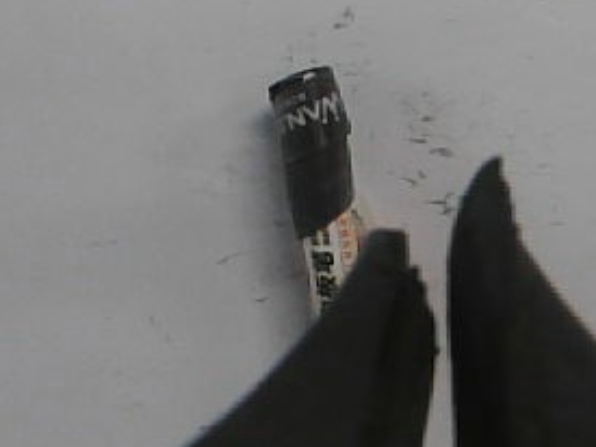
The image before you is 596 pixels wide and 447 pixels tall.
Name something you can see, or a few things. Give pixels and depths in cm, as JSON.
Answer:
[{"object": "marker", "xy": [319, 176], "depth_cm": 30.4}]

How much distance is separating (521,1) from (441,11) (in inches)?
0.97

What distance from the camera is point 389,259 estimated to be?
11.3 cm

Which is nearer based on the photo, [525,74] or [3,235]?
[525,74]

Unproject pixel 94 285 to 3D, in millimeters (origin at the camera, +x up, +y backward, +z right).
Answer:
(-18, -350, -62)

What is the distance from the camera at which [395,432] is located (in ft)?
0.288

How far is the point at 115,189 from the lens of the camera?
13.46 inches

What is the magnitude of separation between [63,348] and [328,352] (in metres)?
0.273

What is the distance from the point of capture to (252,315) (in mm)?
345

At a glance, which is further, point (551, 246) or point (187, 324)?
point (187, 324)

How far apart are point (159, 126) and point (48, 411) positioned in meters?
0.097

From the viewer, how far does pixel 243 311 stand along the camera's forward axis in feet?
1.133

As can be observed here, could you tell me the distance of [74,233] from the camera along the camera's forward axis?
0.347 m

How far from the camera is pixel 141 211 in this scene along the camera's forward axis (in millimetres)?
342

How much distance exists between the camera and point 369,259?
0.377 feet

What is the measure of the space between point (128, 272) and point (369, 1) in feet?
0.370

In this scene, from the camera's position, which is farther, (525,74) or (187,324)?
(187,324)

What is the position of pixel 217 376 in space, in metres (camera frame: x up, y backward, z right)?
(-0.047, -0.351, -0.024)
